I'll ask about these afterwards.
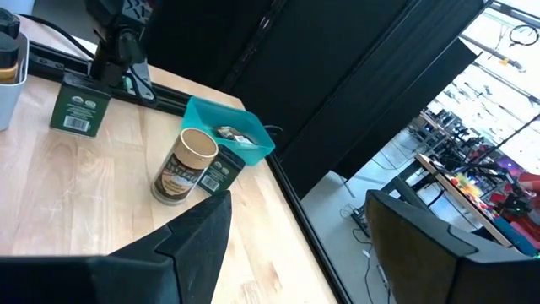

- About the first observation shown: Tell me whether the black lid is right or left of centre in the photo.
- Left
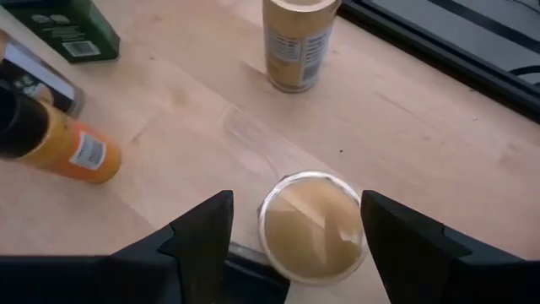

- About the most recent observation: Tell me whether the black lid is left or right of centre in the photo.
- Left
